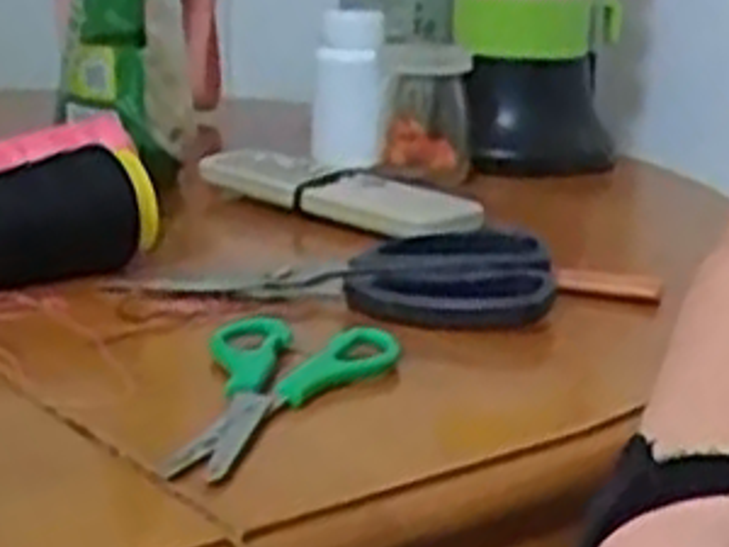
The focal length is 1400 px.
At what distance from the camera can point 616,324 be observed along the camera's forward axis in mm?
538

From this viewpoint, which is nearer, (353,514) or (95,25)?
(353,514)

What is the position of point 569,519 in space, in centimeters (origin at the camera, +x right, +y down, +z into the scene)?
(6.2, 7.4, 42.1)

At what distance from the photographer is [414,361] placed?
48.3cm

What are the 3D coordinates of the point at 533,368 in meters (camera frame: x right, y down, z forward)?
(0.062, 0.035, 0.515)

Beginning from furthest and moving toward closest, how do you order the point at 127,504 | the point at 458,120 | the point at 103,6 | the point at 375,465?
1. the point at 458,120
2. the point at 103,6
3. the point at 375,465
4. the point at 127,504

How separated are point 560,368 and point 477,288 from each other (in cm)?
4.5

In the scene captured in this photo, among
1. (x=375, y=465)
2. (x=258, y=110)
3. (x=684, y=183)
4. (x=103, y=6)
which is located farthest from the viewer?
(x=258, y=110)

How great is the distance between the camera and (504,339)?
513 mm

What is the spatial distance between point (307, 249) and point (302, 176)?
0.043 meters

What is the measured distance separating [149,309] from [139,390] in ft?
0.219

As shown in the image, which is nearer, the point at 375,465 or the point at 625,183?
the point at 375,465

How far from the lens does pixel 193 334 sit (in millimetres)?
509

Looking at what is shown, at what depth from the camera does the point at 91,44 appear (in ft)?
2.233

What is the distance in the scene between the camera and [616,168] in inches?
32.41

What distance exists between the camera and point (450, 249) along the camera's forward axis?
564 millimetres

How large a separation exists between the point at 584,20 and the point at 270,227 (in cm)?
25.1

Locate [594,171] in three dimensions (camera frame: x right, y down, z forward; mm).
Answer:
(135, -60, 822)

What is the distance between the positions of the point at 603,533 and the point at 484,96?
1.594 feet

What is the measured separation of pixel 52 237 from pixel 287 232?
125 millimetres

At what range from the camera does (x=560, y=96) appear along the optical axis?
813 mm

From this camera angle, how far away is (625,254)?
2.993 feet
